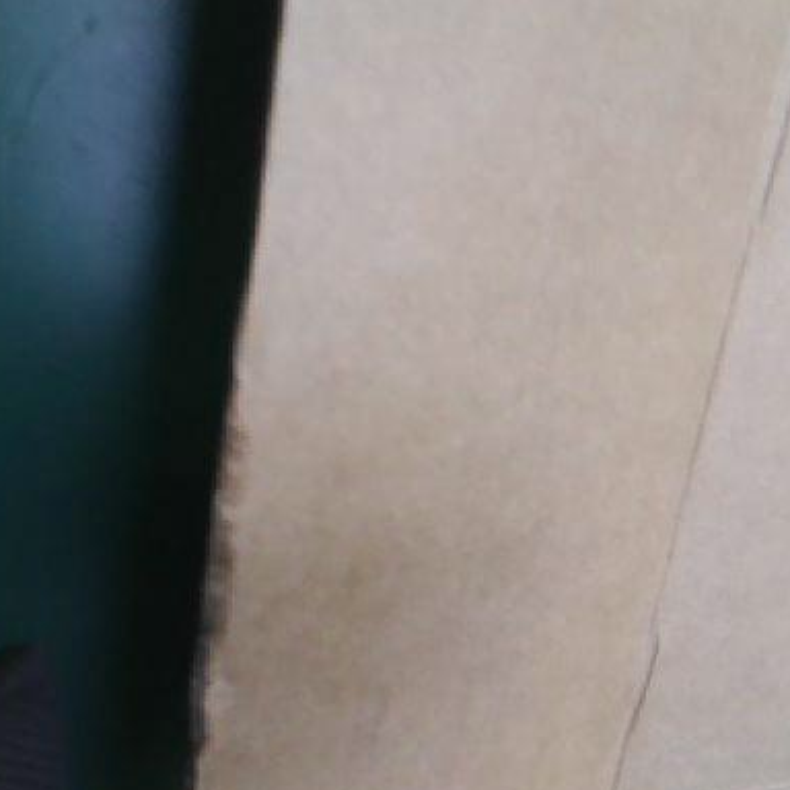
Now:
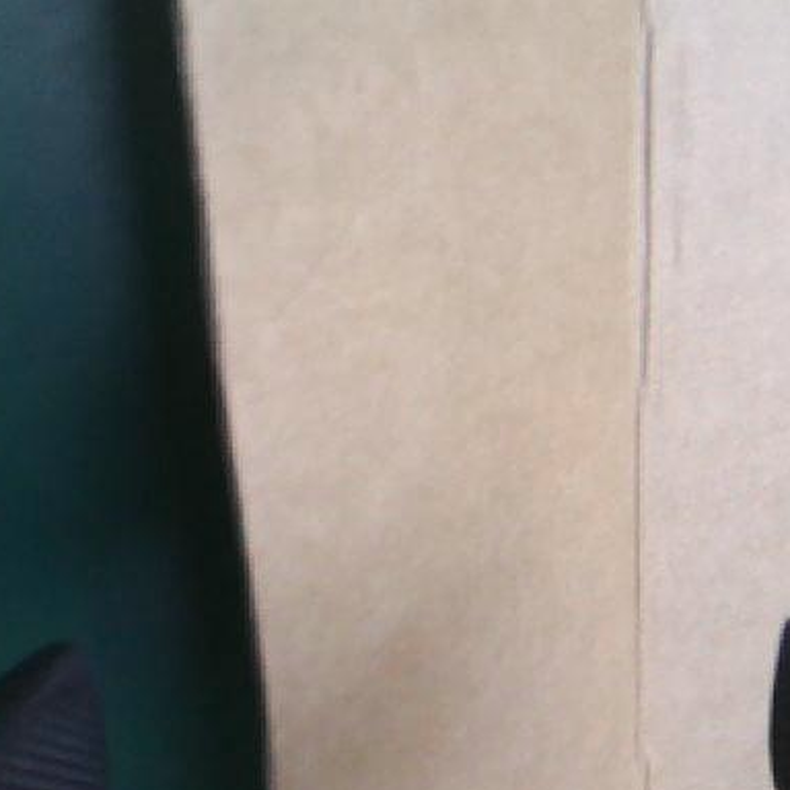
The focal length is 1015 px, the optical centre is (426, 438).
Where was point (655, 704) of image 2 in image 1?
[680, 579]
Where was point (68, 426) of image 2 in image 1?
[165, 50]
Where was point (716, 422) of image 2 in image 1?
out of view
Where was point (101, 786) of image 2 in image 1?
on the gripper
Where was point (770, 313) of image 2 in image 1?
out of view
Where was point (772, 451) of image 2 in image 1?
out of view
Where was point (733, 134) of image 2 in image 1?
out of view
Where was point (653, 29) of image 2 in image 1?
out of view
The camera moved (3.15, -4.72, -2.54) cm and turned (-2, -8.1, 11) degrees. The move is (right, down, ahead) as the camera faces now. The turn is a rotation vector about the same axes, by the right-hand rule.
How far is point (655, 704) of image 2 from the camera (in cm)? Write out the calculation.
Same point in image 1: (680, 579)
Lens distortion: small
With the camera's turn undone = (680, 579) rotated by (2, 8.1, -11) degrees = (857, 482)
Disparity in y = 482 - 704 = -222 px
Pixels from centre = 482 - 438 = 44 px
Depth = (focal length × move down - pixels from centre × move ahead) / disparity = (1015 × (-4.72) - 44 × (-2.54)) / (-222) = (-4790.8 - (-111.76)) / (-222) = -4679.04 / (-222) = 21.1 cm
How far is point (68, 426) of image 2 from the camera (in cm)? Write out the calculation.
Same point in image 1: (165, 50)
Lens distortion: small
With the camera's turn undone = (165, 50) rotated by (2, 8.1, -11) degrees = (240, 64)
Disparity in y = 64 - 426 = -362 px
Pixels from centre = 64 - 438 = -374 px
Depth = (focal length × move down - pixels from centre × move ahead) / disparity = (1015 × (-4.72) - (-374) × (-2.54)) / (-362) = (-4790.8 - 949.96) / (-362) = -5740.76 / (-362) = 15.9 cm
